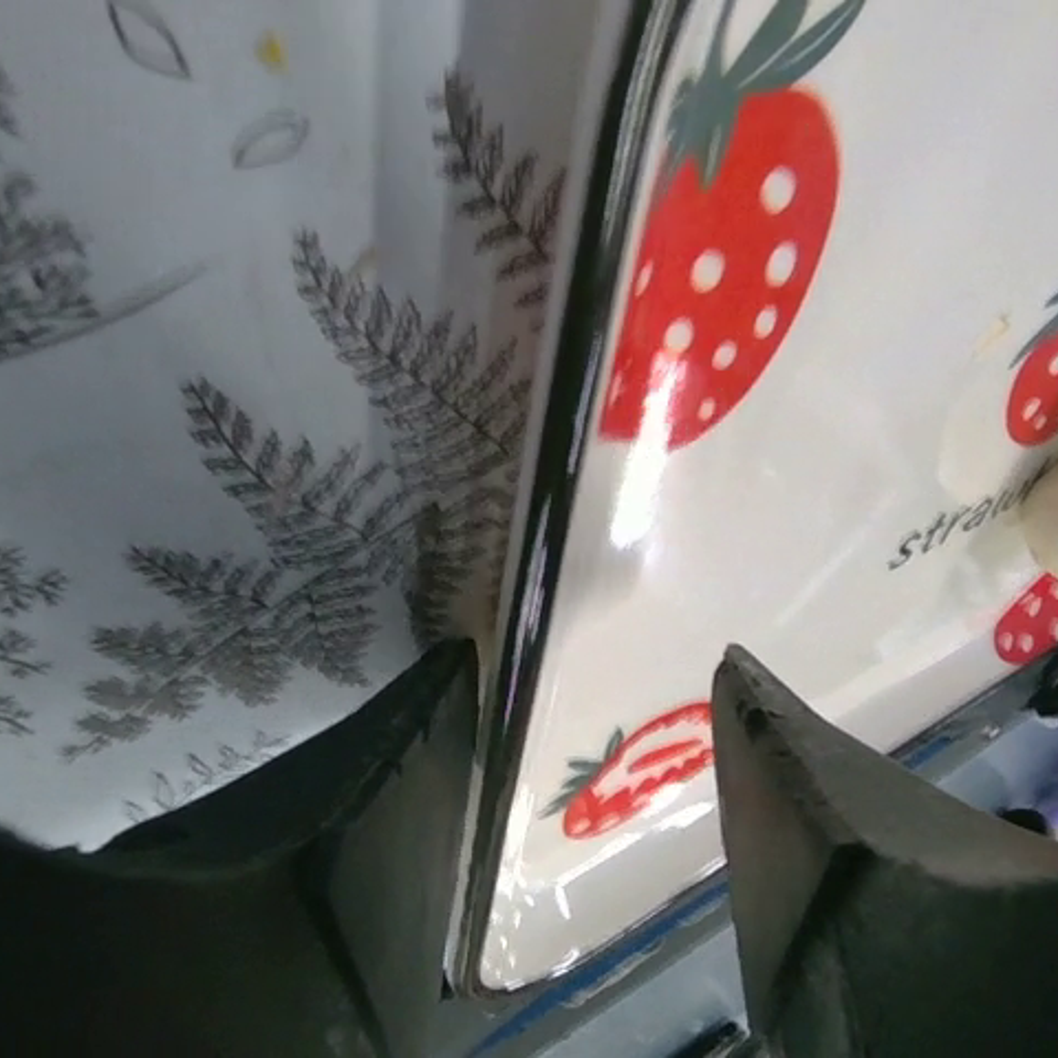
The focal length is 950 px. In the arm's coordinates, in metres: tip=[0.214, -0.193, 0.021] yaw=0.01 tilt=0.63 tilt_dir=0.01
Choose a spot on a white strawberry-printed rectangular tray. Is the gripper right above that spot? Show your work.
White strawberry-printed rectangular tray: pixel (984, 225)
Where the gripper would land: (548, 611)
Offset right in the image ≈ 0.089 m
Offset up in the image ≈ 0.038 m
Image right, in the arm's axes = (cos(yaw), sin(yaw)) = (cos(0.01), sin(0.01)) = (1.000, 0.010)
Image up, in the arm's axes = (-sin(yaw), cos(yaw)) = (-0.010, 1.000)
Move = offset right × image right + offset up × image up = 0.089 × (1.000, 0.010) + 0.038 × (-0.010, 1.000) = (0.089, 0.039) m
Target = tip + move = (0.214, -0.193) + (0.089, 0.039) = (0.303, -0.154) m
Distance to move = √(0.089² + 0.039²) = 0.097 m
Lined up (within 0.02 m)? 0.097 ≥ 0.02, so no
